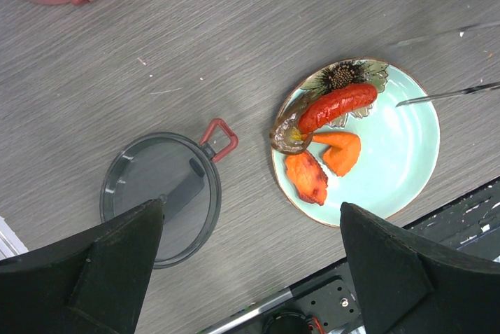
1. With y measured downward from the top of the image, whose center has the higher y number, the top lid or the red sausage?
the top lid
2. Drawing a vertical line through the red sausage, how many of the top lid and the red sausage lie strictly to its right in the picture: one or none?
none
3. After a horizontal flip of the image, would the top lid sit on the left side of the red sausage?
no
4. Treating the image as a 2D array with row 0 at the bottom, is the top lid in a higher-numbered row than the red sausage?
no
5. Moving the plate at (386, 180) away from the photo's centre by pulling: which side is the puller on, right or left?
right
6. Suppose a robot must pull the plate at (386, 180), not push it, so it lines up with the image centre. Which side of the plate at (386, 180) should the gripper hold, right or left?
left
